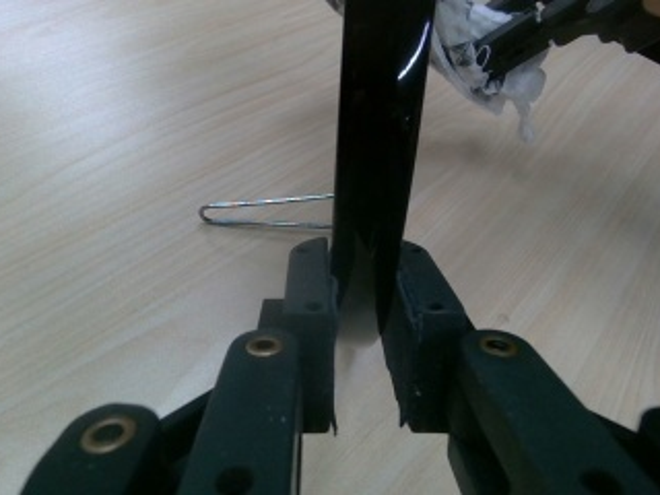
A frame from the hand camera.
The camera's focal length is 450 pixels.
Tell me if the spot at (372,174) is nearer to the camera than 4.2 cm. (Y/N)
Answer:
N
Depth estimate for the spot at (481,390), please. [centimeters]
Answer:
6.3 cm
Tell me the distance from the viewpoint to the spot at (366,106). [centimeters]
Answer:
7.5 cm
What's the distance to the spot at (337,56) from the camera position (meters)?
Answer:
0.350 m
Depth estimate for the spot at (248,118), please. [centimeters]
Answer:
28.6 cm
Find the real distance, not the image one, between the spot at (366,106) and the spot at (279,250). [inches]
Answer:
6.3 in
